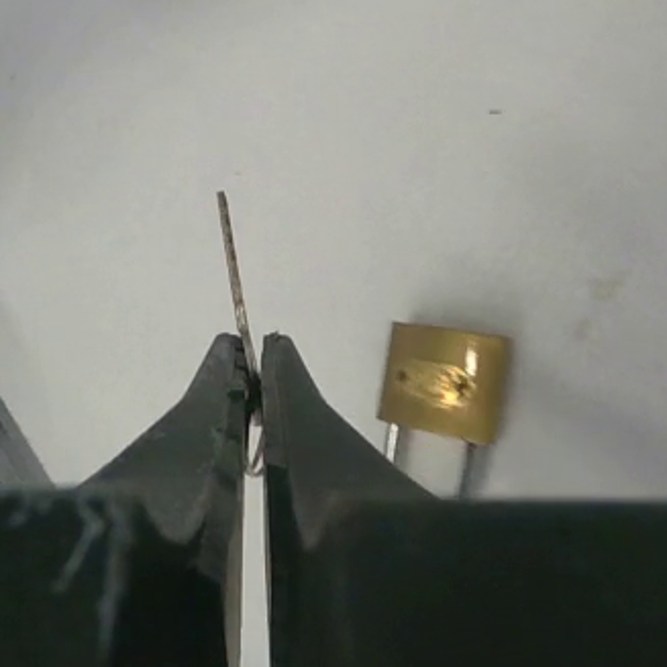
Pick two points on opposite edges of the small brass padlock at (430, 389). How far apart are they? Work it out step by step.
Actual span ≈ 3.6 cm
Opposite edges: (384, 383), (504, 399)
Apparent span = √((504 − 384)² + (399 − 383)²) = 121 px
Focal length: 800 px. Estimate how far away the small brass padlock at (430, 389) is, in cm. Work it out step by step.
Depth = focal length × actual span / apparent span = 800 × 3.6 / 121 = 23.8 cm
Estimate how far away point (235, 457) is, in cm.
9.0
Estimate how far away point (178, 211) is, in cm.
33.3
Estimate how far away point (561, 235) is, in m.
0.228
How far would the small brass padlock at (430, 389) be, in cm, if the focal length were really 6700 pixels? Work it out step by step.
Depth = focal length × actual span / apparent span = 6700 × 3.6 / 121 = 199.3 cm
